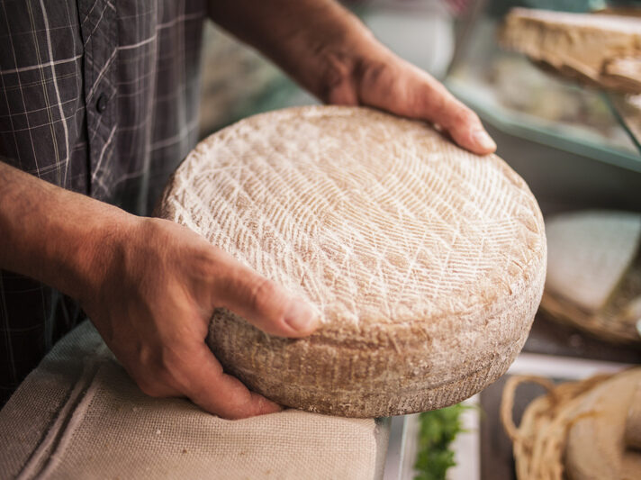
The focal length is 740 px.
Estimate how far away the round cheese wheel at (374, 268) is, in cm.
45.2
